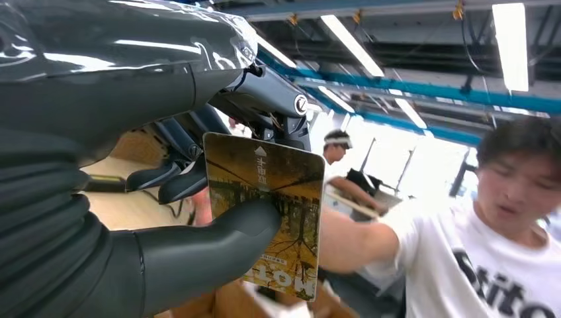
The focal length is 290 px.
The distance from the camera to the spot at pixel <154, 161> is 113 centimetres.
